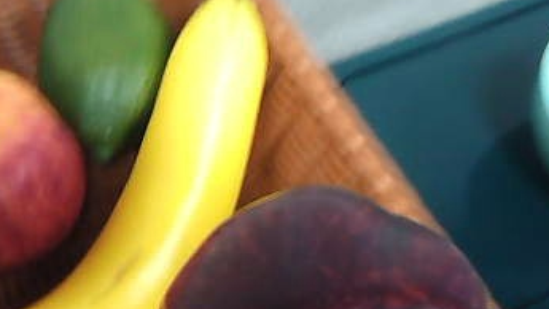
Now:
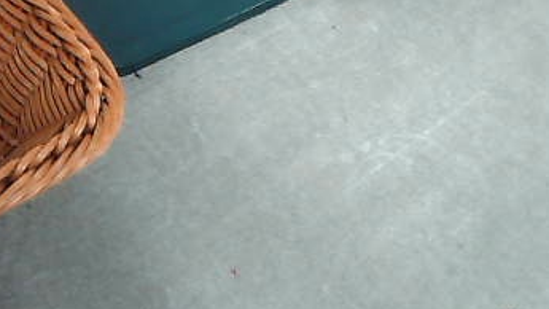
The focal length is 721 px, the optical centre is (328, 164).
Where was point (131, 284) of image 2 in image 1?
out of view
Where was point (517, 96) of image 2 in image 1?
out of view
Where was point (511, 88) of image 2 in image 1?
out of view
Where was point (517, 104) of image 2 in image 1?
out of view
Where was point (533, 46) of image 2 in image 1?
out of view
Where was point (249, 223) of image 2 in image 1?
out of view
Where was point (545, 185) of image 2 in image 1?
out of view
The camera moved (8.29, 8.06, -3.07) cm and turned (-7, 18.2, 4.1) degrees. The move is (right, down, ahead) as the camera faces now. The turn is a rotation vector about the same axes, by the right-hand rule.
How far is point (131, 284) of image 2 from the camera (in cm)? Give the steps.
Same point in image 1: out of view, so can't triangulate
Estimated depth ≈ 31.5 cm
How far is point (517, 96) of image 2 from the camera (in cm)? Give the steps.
Same point in image 1: out of view, so can't triangulate
Estimated depth ≈ 44.9 cm
